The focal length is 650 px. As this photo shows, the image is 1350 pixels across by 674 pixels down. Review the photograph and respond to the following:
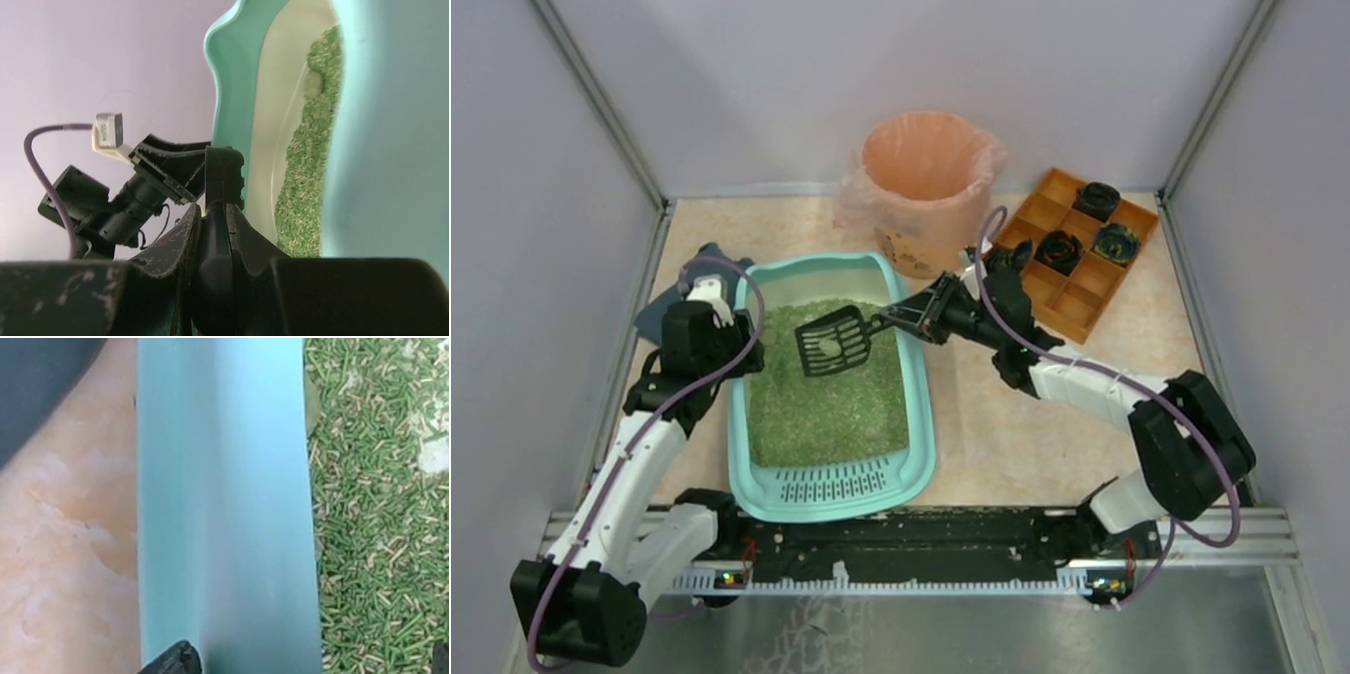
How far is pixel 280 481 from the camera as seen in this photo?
0.122 m

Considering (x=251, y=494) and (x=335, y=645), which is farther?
(x=335, y=645)

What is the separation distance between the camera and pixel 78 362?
28.1 cm

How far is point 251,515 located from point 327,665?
6.21 inches

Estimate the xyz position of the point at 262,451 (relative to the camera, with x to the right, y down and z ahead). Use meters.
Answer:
(0.007, -0.010, 0.124)

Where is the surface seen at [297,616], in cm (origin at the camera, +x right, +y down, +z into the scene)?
(1.3, 2.0, 11.7)

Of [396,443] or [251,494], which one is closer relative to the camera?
[251,494]

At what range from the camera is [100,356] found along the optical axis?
0.953ft

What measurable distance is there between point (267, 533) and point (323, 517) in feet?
0.518

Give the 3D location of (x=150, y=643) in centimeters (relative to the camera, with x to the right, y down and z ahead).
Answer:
(-2.3, 4.2, 20.1)

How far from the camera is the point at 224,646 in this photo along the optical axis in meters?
0.127

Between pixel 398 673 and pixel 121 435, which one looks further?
pixel 121 435

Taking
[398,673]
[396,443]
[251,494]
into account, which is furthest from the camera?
[396,443]

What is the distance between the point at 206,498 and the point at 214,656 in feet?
0.108

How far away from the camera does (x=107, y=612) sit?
0.908 ft

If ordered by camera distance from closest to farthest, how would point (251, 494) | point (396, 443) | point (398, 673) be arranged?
point (251, 494), point (398, 673), point (396, 443)

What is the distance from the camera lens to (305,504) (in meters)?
0.121

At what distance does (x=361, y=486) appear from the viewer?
0.907ft

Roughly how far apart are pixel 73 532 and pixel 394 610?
0.455ft

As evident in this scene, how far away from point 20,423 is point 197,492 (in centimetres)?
15.2

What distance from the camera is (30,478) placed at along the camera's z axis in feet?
0.934

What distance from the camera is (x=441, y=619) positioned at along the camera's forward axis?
0.844 feet
